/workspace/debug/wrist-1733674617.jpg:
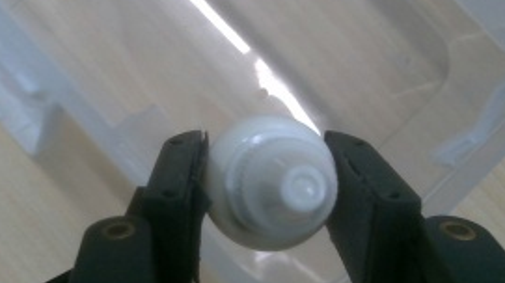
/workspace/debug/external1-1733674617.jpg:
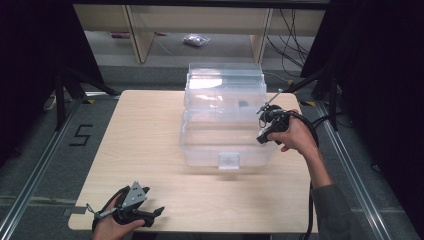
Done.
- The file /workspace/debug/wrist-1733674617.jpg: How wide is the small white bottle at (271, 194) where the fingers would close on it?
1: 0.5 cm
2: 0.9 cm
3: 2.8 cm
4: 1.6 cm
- 3: 2.8 cm
